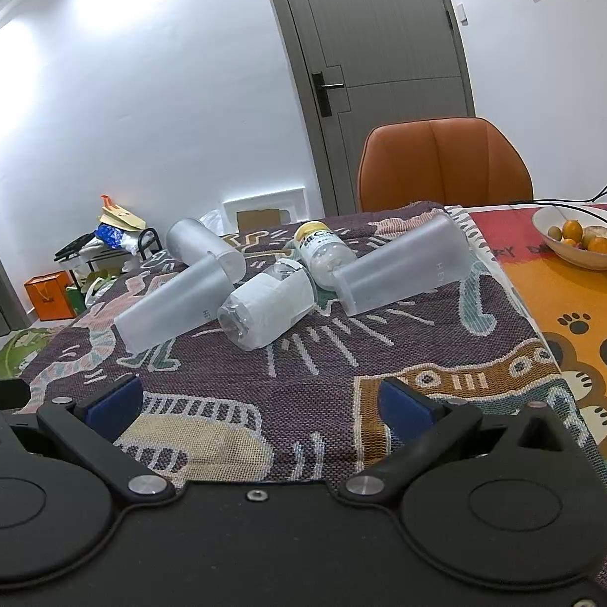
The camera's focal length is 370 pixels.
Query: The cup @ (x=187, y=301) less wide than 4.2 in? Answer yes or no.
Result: Yes.
